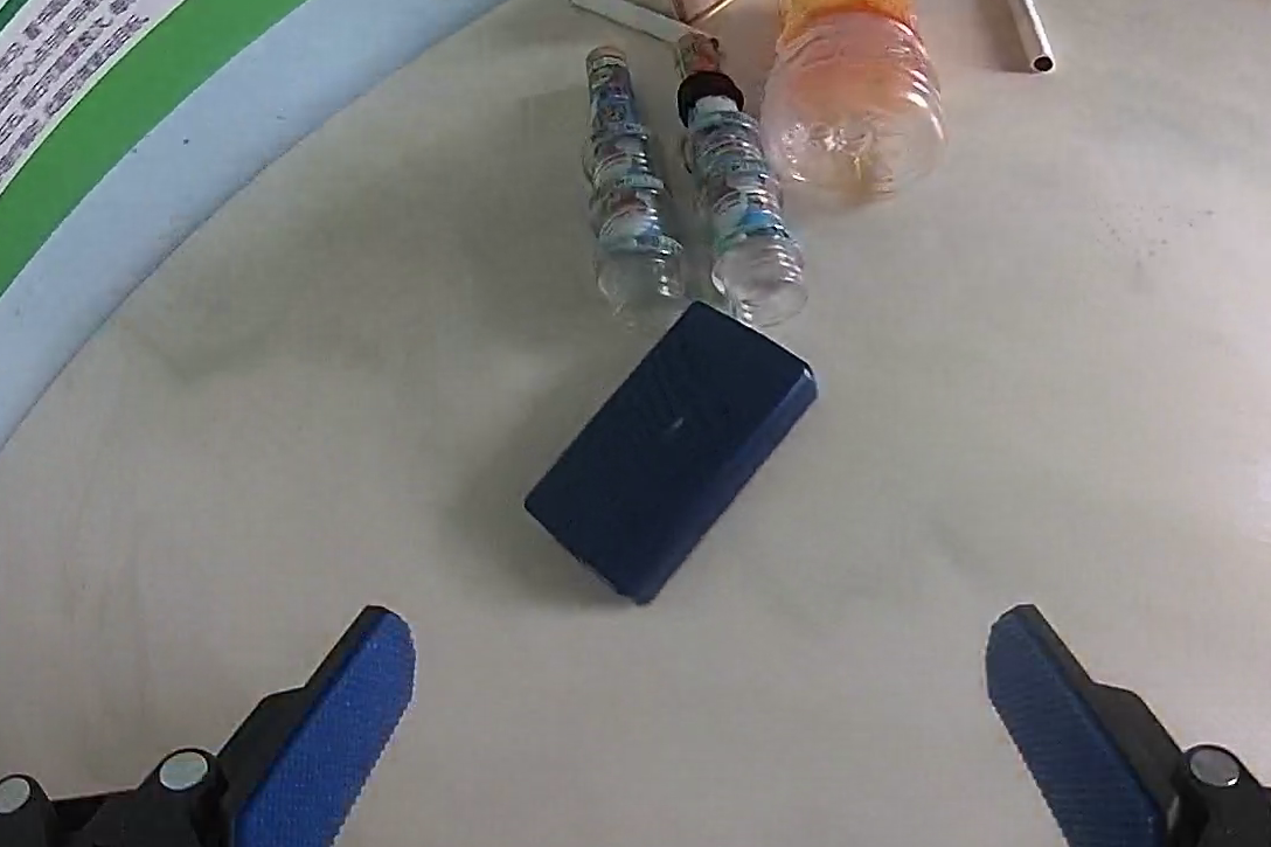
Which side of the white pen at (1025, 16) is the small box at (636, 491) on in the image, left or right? Left.
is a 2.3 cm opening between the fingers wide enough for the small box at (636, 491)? No.
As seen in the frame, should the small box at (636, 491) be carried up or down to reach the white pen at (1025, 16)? Up.
